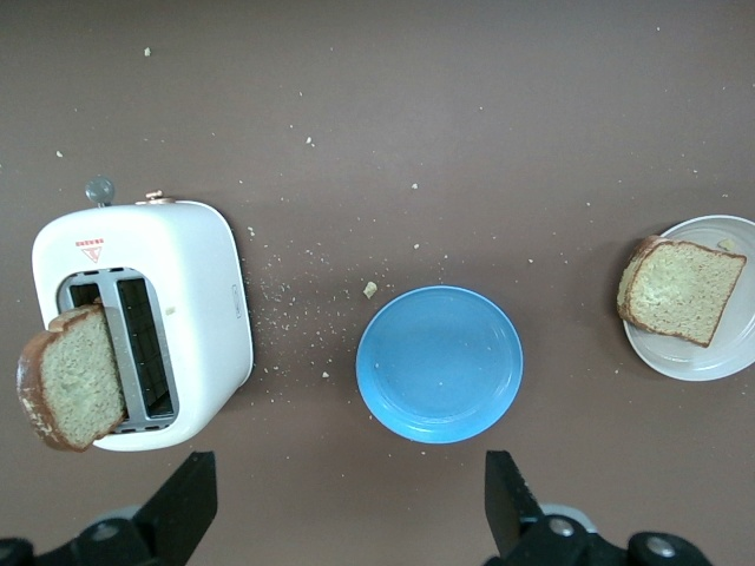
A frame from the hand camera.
Is the blue plate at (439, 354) leftward or rightward of the gripper?
right
By how much, and which way, is the toaster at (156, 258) off to the side of the gripper? [metres] Roughly is fine. Leave out the unit. Positive means right.
-0.18
Compute the distance along the gripper's forward axis from the finger tips to the toaster. [metres] Roughly is fine. Leave out the unit.
0.22
Is the toaster higher or lower than the gripper's aim point in the wrist camera, and by what distance? [metres] Roughly is fine. Leave out the unit. Use signs: + is up.
0.07
how far forward must the claw go to be level with the blue plate
[metres] Roughly is fine. Leave out the unit.
0.39
